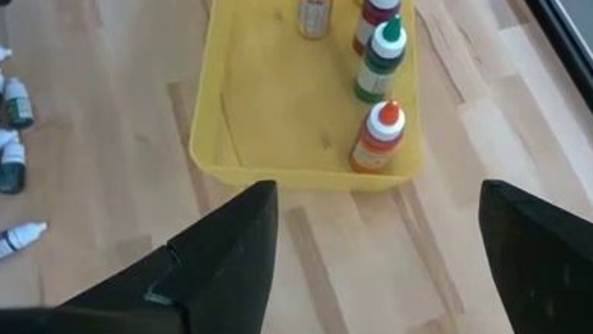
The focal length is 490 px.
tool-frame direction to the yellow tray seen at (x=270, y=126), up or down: Down.
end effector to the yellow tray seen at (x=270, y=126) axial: 34 cm.
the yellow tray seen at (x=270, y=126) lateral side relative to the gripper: Left.
